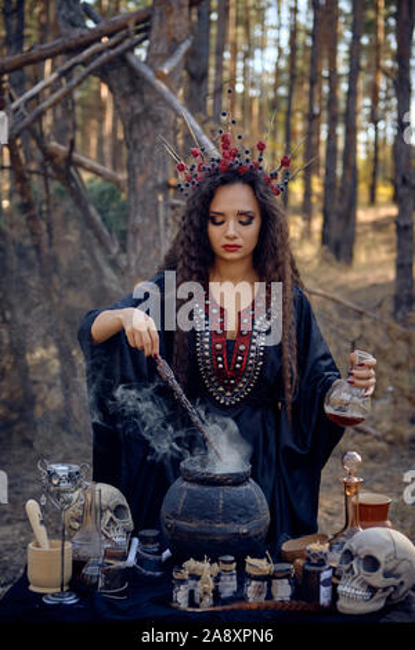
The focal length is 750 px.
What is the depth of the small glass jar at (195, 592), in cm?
221.5
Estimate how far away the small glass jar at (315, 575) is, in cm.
221.1
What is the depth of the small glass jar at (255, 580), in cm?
221.5
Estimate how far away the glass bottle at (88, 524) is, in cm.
251.6
